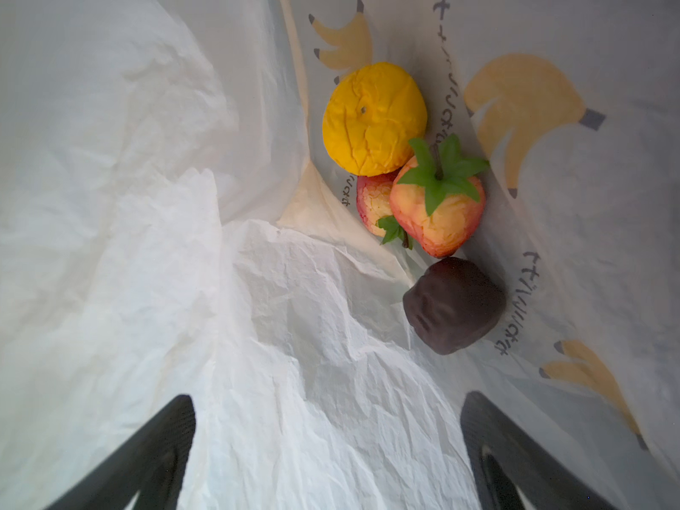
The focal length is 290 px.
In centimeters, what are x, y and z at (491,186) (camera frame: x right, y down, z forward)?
(8.6, -3.7, 16.8)

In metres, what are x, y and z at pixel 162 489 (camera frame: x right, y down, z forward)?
(-0.052, 0.064, 0.082)

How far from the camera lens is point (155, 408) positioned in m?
0.310

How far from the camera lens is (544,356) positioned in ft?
0.600

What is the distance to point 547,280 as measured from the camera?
0.525 ft

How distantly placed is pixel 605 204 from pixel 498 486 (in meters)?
0.110

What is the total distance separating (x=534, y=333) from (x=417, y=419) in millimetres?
112

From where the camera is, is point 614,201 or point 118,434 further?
point 118,434

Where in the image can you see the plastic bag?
[83,221]

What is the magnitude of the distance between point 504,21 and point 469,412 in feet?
0.492

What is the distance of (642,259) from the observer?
11.9 cm

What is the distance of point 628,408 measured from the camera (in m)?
0.149

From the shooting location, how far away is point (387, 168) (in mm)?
193

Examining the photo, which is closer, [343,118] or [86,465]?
[343,118]

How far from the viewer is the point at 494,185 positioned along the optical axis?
0.165 m

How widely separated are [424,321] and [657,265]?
111mm

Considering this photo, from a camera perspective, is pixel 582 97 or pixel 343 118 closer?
pixel 582 97

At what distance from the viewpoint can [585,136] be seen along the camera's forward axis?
11.8 centimetres
